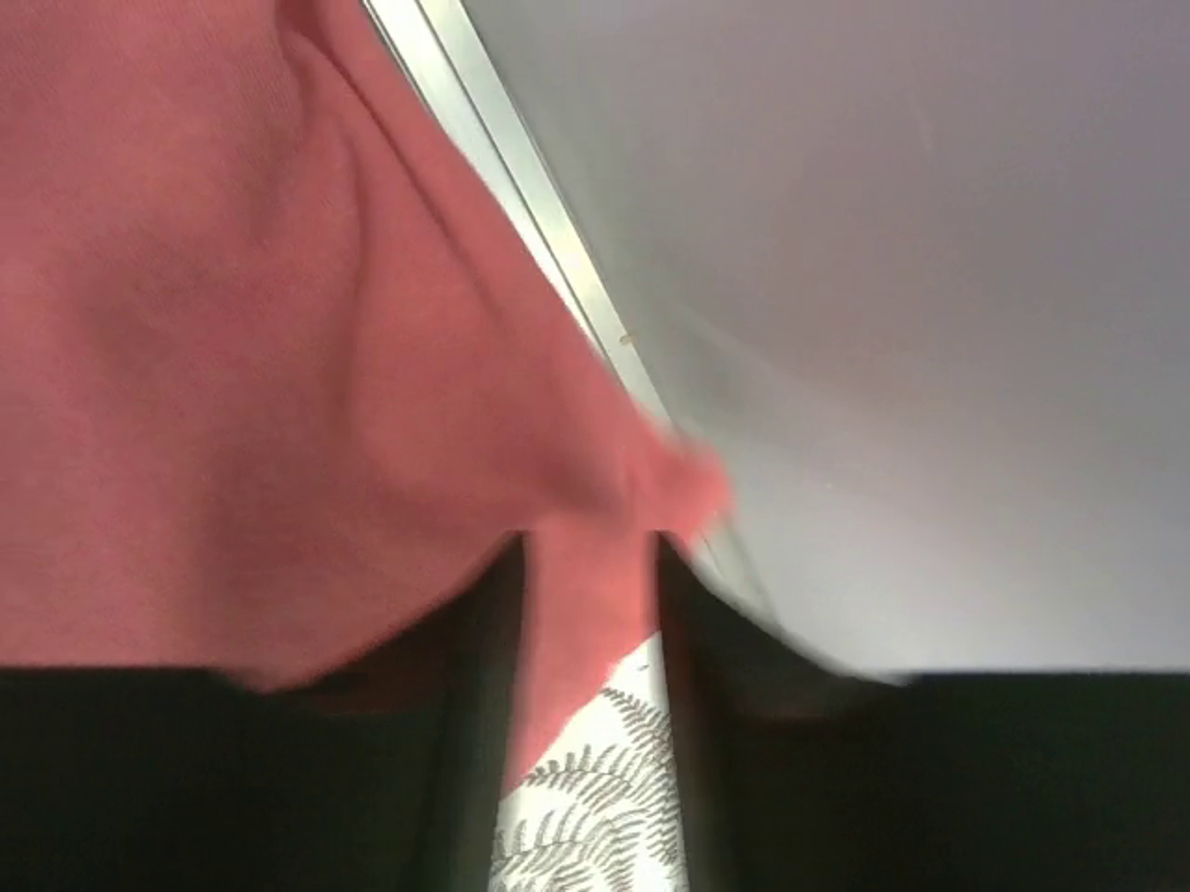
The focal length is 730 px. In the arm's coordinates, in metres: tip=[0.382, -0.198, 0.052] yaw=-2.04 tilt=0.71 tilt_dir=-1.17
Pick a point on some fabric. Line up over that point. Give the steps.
Fabric: pixel (300, 380)
Where the gripper would land: (537, 503)
Error right in the picture ≈ -0.046 m
Error up in the picture ≈ 0.033 m
Picture right, in the arm's axes = (cos(yaw), sin(yaw)) = (cos(-2.04), sin(-2.04)) = (-0.452, -0.892)
Picture up, in the arm's axes = (-sin(yaw), cos(yaw)) = (0.892, -0.452)
Move = error right × picture right + error up × picture up = -0.046 × (-0.452, -0.892) + 0.033 × (0.892, -0.452) = (0.050, 0.026) m
Goal = tip + move = (0.382, -0.198) + (0.050, 0.026) = (0.432, -0.172) m
Length of the move = √(0.050² + 0.026²) = 0.056 m
Lined up before the move (within 0.02 m)? 0.056 ≥ 0.02, so no
